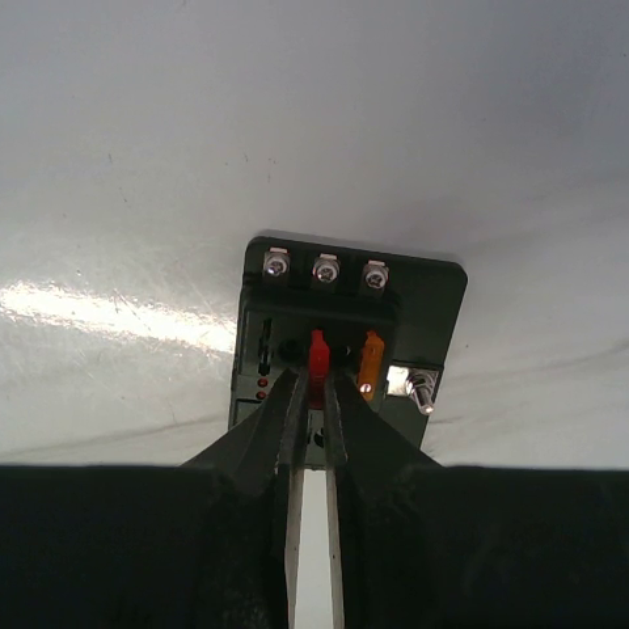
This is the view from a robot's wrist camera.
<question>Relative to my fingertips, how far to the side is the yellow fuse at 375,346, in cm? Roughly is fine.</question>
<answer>Close to 2 cm to the right.</answer>
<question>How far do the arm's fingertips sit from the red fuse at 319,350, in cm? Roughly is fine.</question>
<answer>The fingertips are 1 cm from the red fuse at 319,350.</answer>
